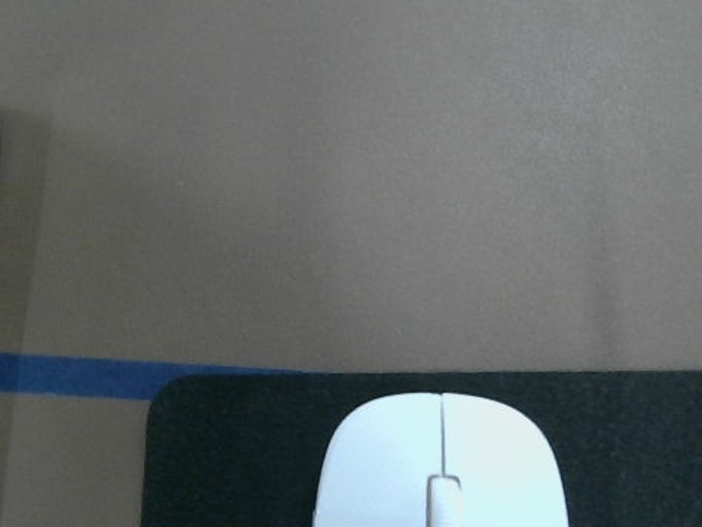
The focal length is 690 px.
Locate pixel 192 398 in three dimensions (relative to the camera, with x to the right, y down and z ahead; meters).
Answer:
(-0.040, 0.034, 0.177)

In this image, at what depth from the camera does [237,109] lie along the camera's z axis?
0.197 m

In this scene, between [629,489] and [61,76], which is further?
[61,76]

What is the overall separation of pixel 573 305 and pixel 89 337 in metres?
0.127

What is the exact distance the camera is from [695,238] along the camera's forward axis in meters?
0.183

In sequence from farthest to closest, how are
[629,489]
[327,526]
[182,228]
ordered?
[182,228]
[629,489]
[327,526]

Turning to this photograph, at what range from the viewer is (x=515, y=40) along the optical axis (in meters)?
0.199

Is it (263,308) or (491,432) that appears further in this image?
(263,308)

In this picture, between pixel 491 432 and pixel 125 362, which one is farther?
pixel 125 362

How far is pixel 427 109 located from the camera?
195 millimetres

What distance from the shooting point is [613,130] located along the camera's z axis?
0.191m

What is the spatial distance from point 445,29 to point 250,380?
0.114 metres

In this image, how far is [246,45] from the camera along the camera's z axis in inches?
7.94

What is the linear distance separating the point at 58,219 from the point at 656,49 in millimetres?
174

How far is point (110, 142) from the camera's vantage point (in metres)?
0.196

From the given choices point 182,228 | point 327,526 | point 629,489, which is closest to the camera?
point 327,526

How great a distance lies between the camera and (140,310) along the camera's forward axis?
184 mm

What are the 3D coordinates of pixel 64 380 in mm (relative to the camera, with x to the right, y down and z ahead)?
(-73, 30, 180)

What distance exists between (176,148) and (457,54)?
84 millimetres

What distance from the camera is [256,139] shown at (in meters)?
0.195

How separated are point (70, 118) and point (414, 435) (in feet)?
0.424

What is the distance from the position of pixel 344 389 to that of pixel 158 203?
0.234ft

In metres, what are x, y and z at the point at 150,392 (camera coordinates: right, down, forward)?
(-0.051, 0.033, 0.179)
